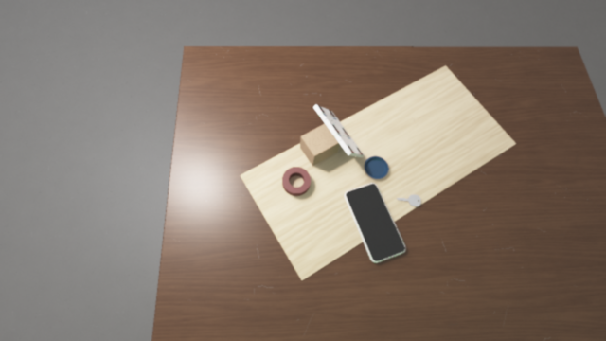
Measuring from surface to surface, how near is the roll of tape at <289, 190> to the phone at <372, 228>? ~2.9 in
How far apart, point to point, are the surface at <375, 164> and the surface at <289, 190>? ~7.9 in
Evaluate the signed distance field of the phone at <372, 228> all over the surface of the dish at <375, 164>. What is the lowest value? ~0.4 in
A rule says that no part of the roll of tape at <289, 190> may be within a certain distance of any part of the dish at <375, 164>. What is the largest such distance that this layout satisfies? ~4.7 in
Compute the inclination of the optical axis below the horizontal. ~68 degrees
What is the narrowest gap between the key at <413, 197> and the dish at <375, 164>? ~2.0 in
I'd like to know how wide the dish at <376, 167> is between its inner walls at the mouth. ~1.8 in
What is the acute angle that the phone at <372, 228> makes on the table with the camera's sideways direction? ~70 degrees
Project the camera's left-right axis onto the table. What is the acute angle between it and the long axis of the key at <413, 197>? ~6 degrees
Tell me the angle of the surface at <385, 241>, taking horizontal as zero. ~0 degrees
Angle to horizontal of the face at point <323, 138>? ~0 degrees
